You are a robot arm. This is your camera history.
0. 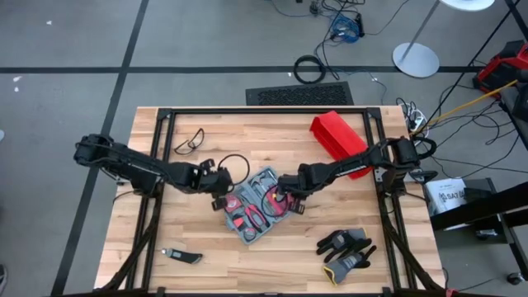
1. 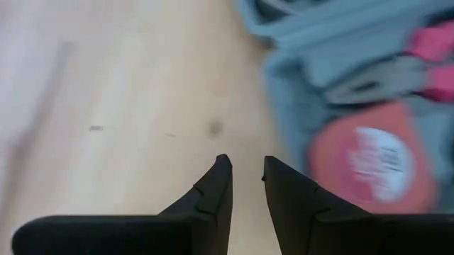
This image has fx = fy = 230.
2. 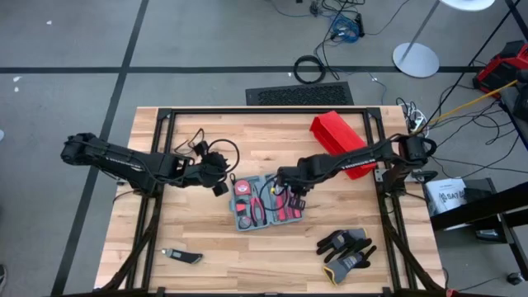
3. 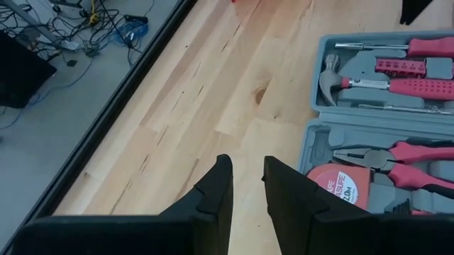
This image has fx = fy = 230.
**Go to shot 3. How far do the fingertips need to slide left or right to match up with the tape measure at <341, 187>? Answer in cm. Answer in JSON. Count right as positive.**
{"right_cm": 9.5}

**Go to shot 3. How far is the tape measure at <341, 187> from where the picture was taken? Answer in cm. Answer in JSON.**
{"result_cm": 21.3}

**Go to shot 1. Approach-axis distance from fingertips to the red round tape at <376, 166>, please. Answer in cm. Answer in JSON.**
{"result_cm": 1.1}

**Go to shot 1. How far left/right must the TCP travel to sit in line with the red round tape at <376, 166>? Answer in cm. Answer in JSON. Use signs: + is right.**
{"right_cm": 6.8}

